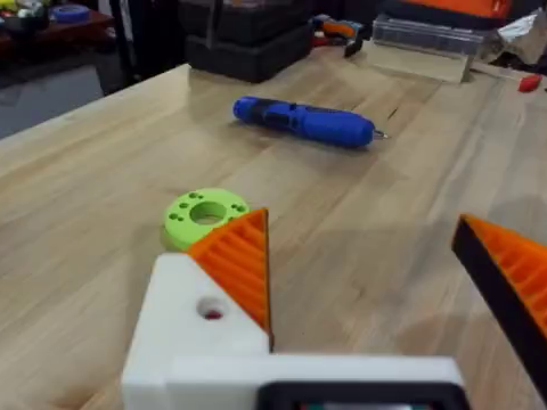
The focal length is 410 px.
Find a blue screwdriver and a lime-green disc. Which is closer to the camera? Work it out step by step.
Blue screwdriver: at (335, 126), depth ≈ 55.2 cm
Lime-green disc: at (204, 208), depth ≈ 44.3 cm
Compare the depths: 44.3 < 55.2
Closer to the camera: lime-green disc
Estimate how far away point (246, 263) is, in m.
0.158
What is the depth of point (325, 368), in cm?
10.0
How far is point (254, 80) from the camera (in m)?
0.741
